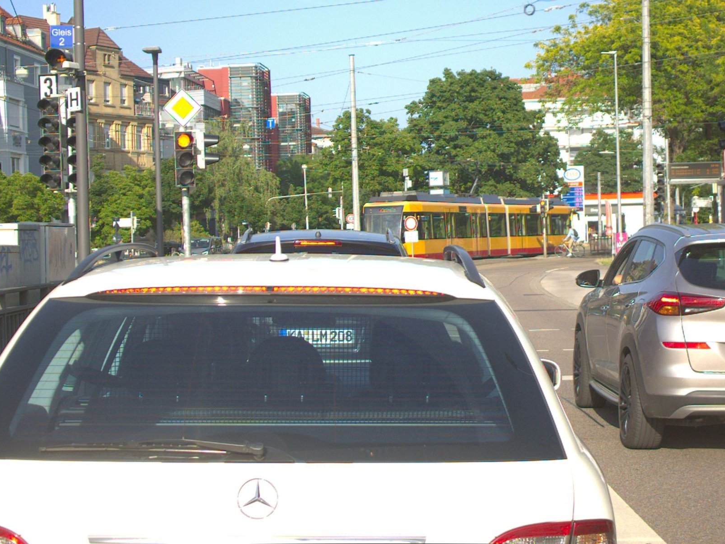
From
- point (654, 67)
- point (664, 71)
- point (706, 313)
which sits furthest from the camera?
point (654, 67)

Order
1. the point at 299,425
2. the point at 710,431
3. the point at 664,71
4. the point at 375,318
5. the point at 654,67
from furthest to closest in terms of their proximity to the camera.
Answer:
1. the point at 654,67
2. the point at 664,71
3. the point at 710,431
4. the point at 375,318
5. the point at 299,425

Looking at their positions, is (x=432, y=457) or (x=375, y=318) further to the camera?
(x=375, y=318)

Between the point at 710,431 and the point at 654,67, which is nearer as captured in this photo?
the point at 710,431

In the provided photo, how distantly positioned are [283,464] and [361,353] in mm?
330

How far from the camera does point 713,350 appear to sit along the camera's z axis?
1044cm

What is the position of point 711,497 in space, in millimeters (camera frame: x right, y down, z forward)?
(2155, 1381, 9569)

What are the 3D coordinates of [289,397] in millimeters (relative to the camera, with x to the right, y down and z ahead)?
(-170, 290, 3622)

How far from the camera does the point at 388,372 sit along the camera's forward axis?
3.62 meters

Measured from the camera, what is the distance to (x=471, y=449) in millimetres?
3379

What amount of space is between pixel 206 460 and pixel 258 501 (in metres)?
0.18

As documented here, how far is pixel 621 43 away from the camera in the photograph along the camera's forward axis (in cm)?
6794

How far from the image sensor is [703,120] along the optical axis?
234ft

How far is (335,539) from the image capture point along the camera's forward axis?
3.31 metres

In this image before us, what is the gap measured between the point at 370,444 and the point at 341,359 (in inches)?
11.8

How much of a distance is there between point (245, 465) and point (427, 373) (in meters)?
0.47

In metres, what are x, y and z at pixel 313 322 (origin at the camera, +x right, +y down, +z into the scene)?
(-0.11, 0.12, 3.61)

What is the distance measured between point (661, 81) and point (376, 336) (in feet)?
211

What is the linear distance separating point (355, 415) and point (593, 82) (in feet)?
224

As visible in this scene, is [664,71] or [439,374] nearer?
[439,374]

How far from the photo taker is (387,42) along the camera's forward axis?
191 feet

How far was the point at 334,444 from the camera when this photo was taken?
129 inches

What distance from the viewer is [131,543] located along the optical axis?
131 inches
